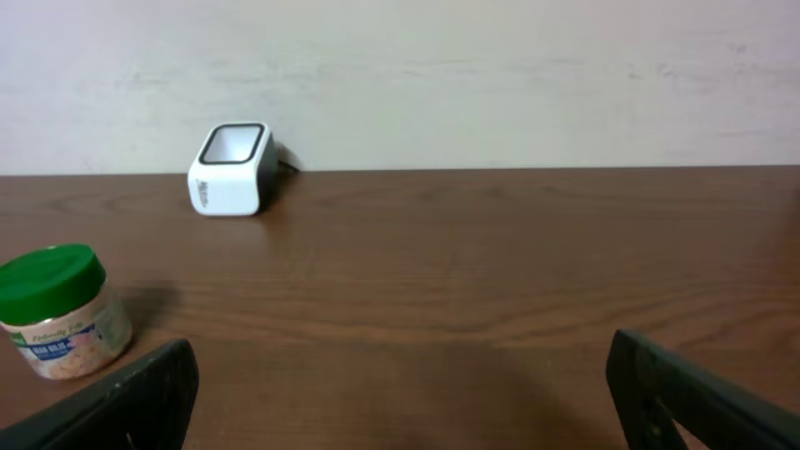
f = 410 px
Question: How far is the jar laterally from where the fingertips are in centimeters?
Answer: 23.0 cm to the left.

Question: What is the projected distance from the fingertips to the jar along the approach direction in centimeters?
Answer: 15.1 cm.

